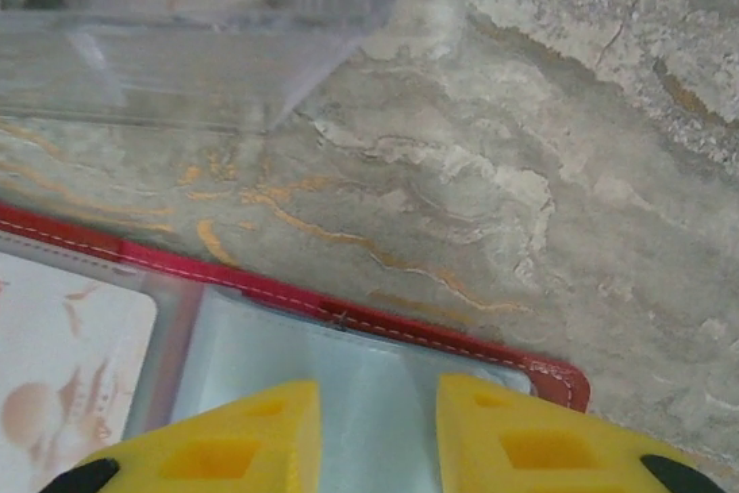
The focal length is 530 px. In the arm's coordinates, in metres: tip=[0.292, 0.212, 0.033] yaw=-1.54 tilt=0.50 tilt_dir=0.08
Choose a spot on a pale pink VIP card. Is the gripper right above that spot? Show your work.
Pale pink VIP card: at (42, 345)
Spot straight below the gripper: (380, 382)
Error right in the image ≈ -0.069 m
Error up in the image ≈ 0.008 m
Image right, in the arm's axes = (cos(yaw), sin(yaw)) = (cos(-1.54), sin(-1.54)) = (0.031, -1.000)
Image up, in the arm's axes = (-sin(yaw), cos(yaw)) = (1.000, 0.031)
Move = error right × image right + error up × image up = -0.069 × (0.031, -1.000) + 0.008 × (1.000, 0.031) = (0.006, 0.069) m
Goal = tip + move = (0.292, 0.212) + (0.006, 0.069) = (0.298, 0.281) m
Distance to move = √(0.006² + 0.069²) = 0.069 m
Lined up (within 0.02 m)? 0.069 ≥ 0.02, so no
